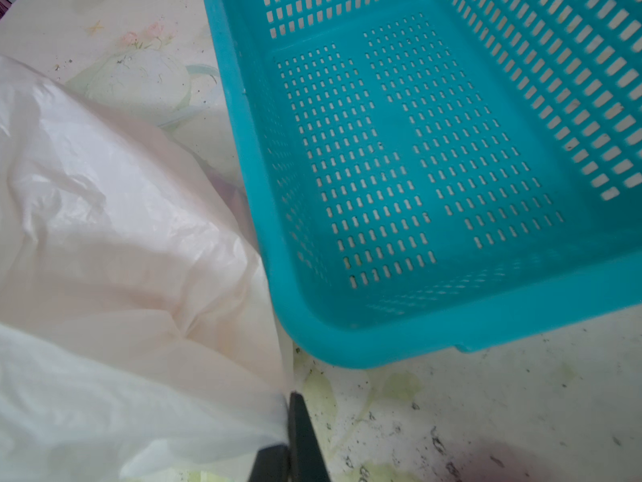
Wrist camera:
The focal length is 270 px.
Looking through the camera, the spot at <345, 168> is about 0.26 meters away.
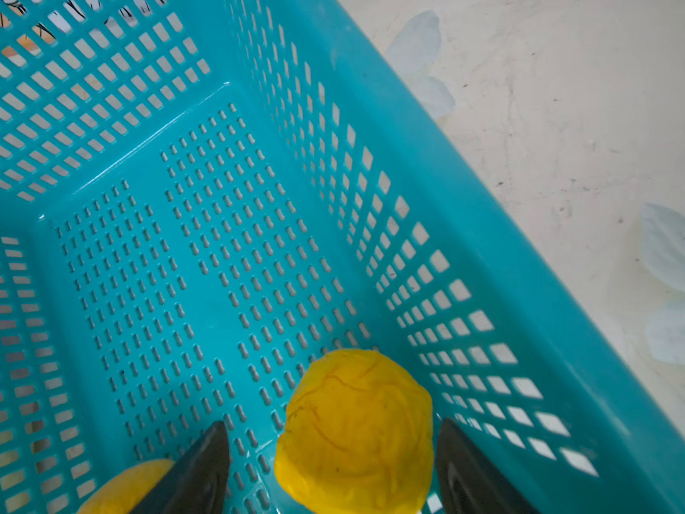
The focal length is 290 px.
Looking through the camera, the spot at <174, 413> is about 0.18 meters away.
